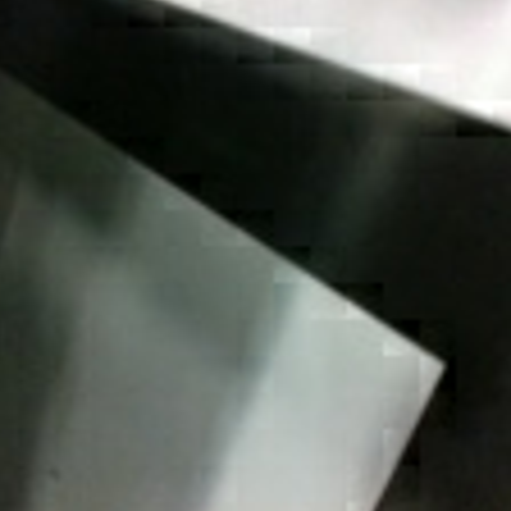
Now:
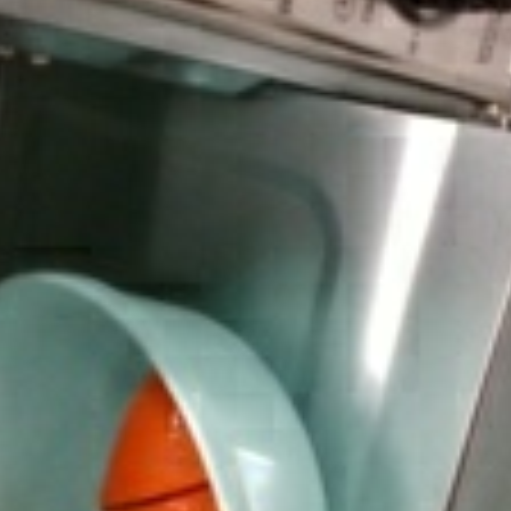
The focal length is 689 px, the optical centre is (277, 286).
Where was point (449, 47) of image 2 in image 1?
out of view
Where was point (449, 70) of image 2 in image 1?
out of view
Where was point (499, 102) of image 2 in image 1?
out of view
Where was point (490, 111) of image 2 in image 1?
out of view
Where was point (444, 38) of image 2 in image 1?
out of view
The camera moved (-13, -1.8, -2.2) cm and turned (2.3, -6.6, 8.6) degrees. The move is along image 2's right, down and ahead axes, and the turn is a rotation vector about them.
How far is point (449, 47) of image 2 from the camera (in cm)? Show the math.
Match in image 1: out of view, so can't triangulate
Estimated depth ≈ 17.7 cm
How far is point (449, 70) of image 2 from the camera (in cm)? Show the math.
Match in image 1: out of view, so can't triangulate
Estimated depth ≈ 18.1 cm
